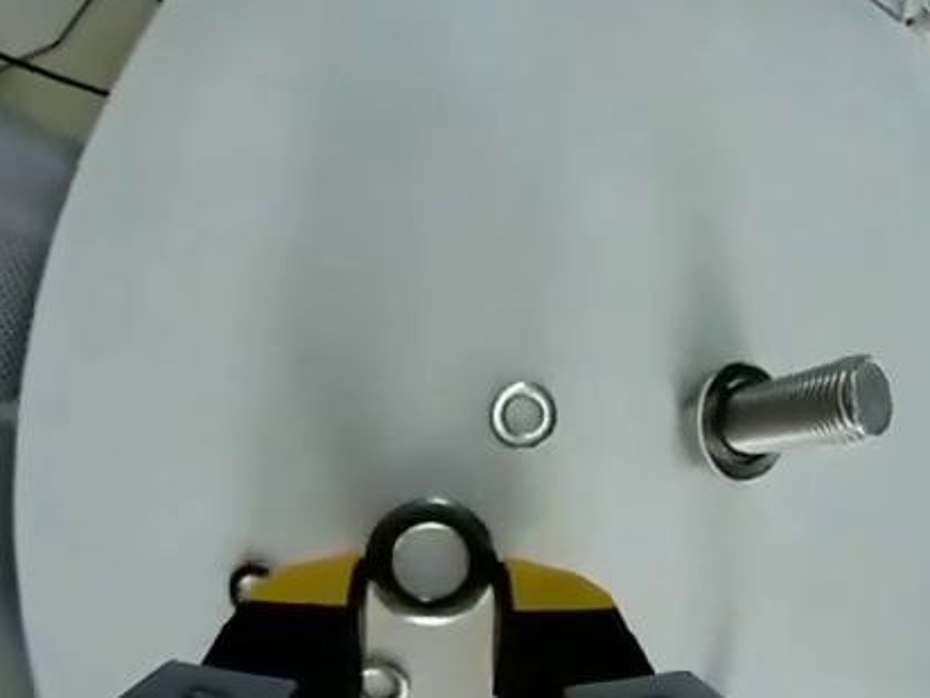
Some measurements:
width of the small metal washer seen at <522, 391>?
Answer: 1.8 cm or so.
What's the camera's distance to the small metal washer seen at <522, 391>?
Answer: Maybe 13.2 cm.
